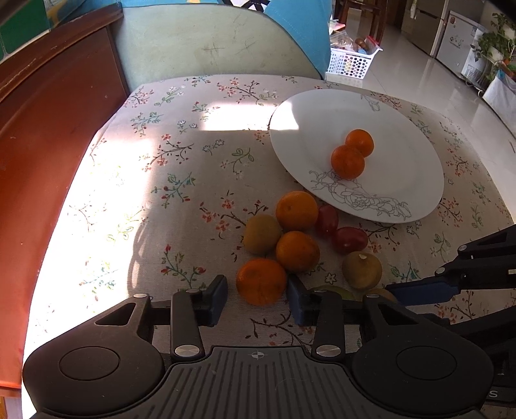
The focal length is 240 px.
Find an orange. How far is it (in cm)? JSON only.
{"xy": [298, 253], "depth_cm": 15.6}
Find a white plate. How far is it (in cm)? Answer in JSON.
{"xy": [400, 185], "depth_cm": 21.4}
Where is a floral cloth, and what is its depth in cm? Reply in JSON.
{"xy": [169, 184], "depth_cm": 21.6}
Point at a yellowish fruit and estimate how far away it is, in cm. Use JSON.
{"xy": [361, 267], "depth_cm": 15.2}
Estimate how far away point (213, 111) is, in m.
0.269
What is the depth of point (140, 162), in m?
0.229
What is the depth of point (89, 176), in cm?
21.8
